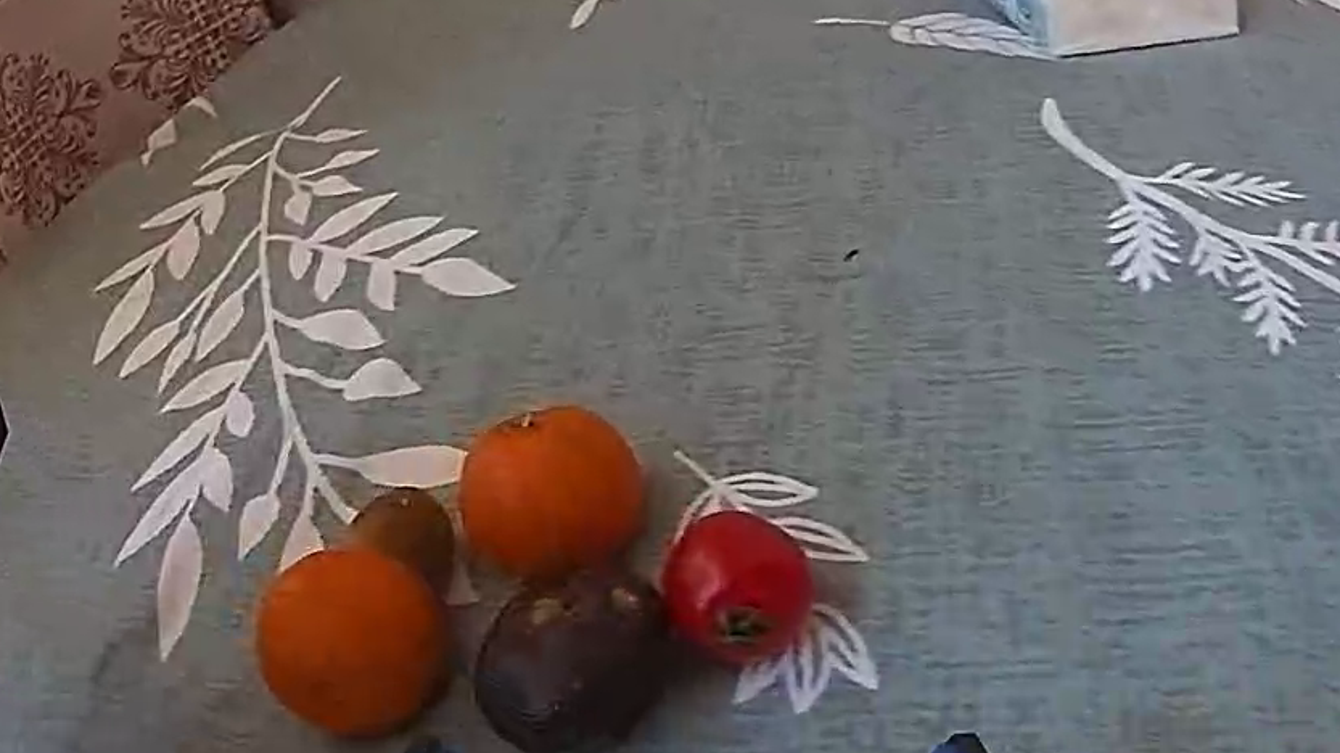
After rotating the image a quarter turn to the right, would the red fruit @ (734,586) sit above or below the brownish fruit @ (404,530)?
below
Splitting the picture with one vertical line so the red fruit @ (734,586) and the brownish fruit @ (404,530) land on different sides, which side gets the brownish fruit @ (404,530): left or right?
left
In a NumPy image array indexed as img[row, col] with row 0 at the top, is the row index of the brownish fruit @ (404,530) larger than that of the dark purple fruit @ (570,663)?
no
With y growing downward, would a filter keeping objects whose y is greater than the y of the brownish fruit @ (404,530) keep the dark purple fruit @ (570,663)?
yes
